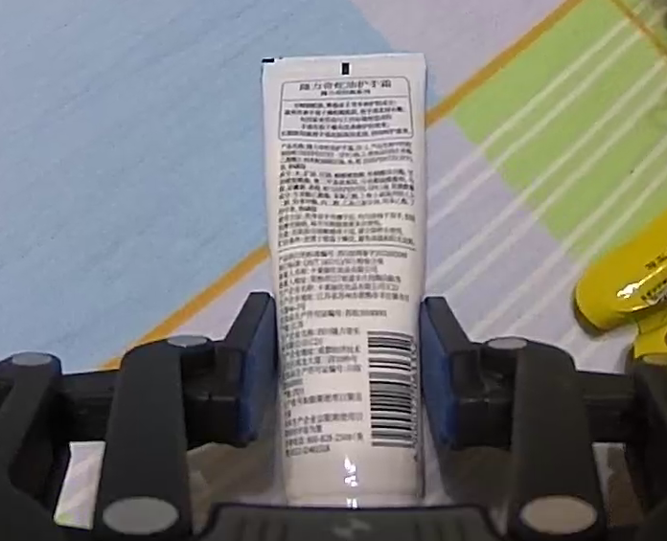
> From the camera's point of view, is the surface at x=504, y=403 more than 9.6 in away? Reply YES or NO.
NO
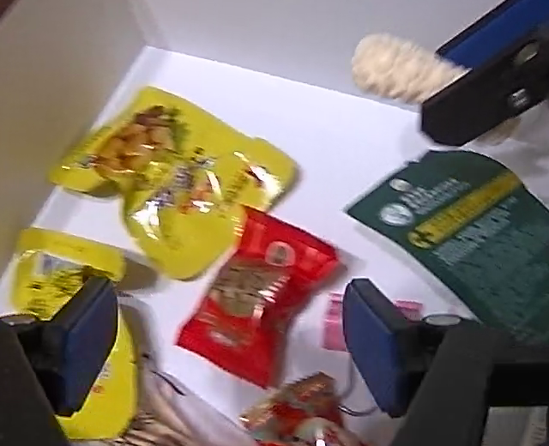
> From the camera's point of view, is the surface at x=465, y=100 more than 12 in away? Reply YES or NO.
NO
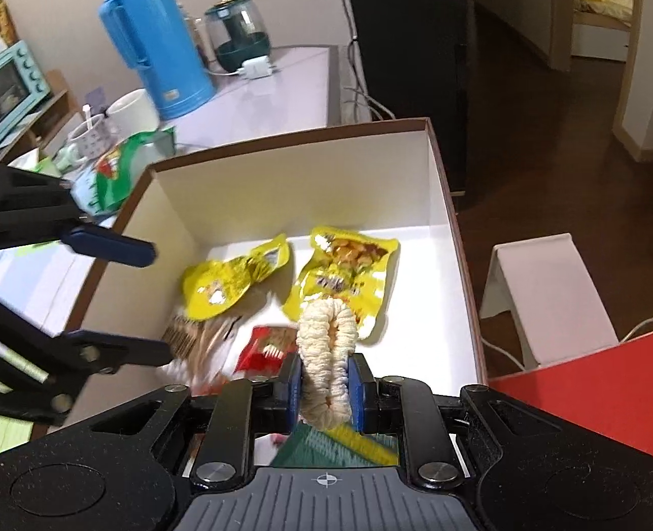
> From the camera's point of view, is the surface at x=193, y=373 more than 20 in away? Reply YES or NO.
NO
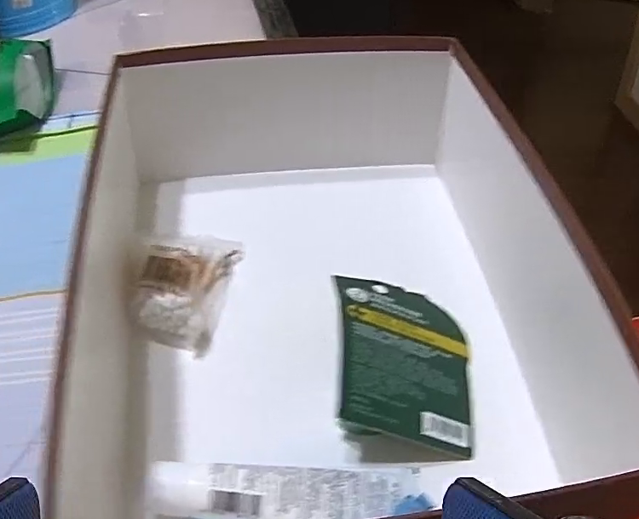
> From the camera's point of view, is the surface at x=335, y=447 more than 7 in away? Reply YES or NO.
YES
